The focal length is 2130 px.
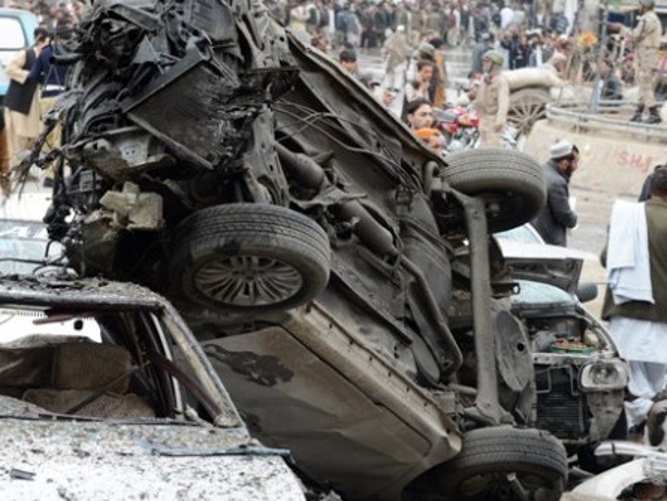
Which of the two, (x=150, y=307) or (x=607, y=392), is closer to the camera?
(x=150, y=307)

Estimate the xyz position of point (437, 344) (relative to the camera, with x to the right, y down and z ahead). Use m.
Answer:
(0.51, 0.46, 10.49)

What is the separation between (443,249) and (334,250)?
47.5 inches

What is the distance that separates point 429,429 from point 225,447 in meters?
2.72

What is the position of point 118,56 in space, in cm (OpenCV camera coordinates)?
(-89, -80, 877)

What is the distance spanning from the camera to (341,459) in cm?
950

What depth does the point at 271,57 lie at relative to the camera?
30.9 feet

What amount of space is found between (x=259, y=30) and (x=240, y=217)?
1.26 meters

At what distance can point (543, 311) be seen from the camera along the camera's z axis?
12.3m

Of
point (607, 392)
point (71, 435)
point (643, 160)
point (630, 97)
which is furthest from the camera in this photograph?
point (630, 97)

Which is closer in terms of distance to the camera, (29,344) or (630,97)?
(29,344)

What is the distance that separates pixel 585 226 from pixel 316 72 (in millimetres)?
13968

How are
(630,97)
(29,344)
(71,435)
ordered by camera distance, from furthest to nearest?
1. (630,97)
2. (29,344)
3. (71,435)

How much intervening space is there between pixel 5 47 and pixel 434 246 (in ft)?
66.3

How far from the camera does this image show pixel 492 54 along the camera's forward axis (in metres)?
26.9

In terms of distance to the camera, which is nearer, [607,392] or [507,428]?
[507,428]

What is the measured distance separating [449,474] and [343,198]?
4.51ft

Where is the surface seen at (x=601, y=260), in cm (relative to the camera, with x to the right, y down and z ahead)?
(171, 7, 1359)

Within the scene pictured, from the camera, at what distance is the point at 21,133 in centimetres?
2343

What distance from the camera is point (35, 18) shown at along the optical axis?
3190cm

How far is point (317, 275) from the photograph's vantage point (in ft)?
28.6

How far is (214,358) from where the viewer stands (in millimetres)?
9022

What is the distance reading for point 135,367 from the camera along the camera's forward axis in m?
7.81
